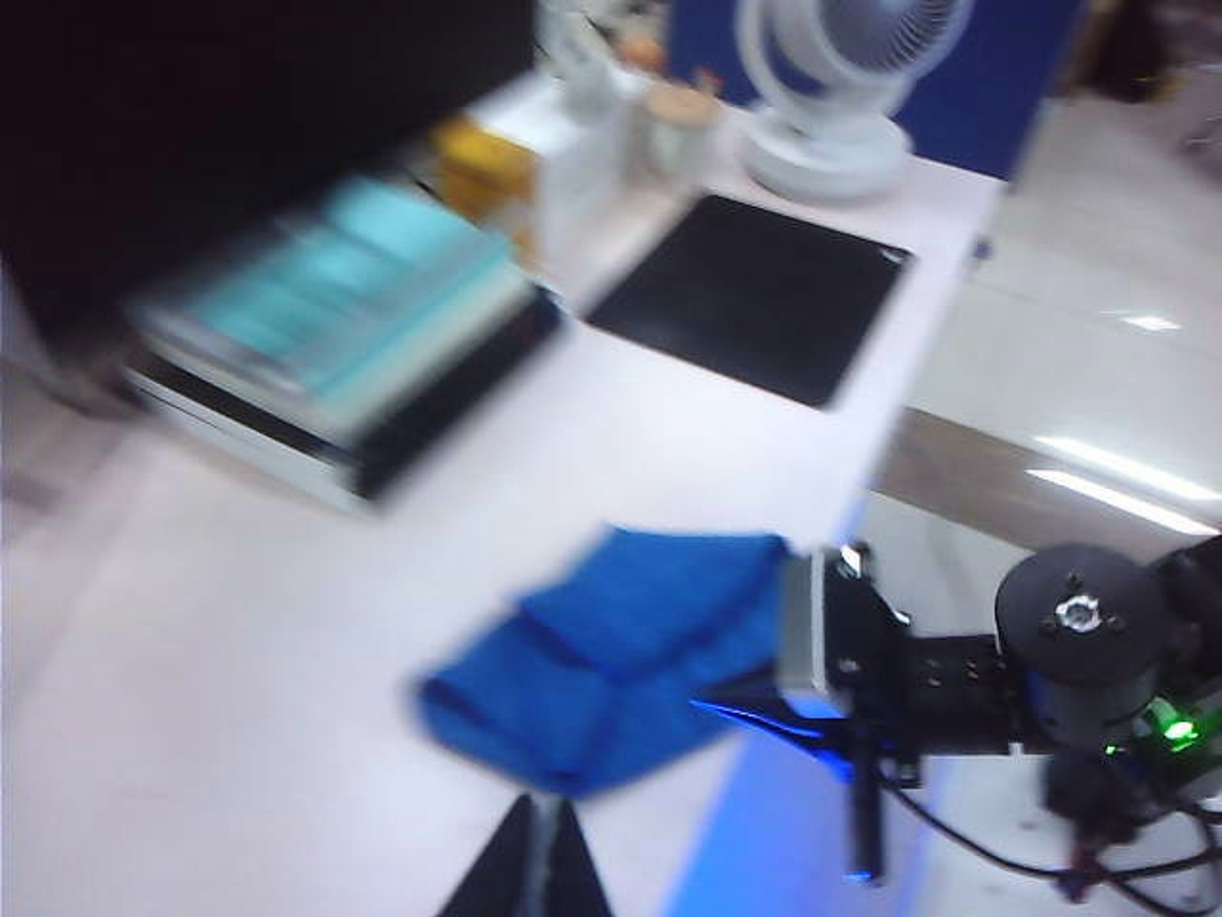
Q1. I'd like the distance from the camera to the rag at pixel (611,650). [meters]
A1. 0.559

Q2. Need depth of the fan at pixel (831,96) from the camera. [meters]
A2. 1.003

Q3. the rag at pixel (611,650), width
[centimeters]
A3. 13.9

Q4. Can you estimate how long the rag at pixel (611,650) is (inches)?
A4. 10.1

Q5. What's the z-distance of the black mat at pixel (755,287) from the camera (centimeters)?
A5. 91.6

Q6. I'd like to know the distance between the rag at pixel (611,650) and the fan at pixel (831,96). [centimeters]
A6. 74.2

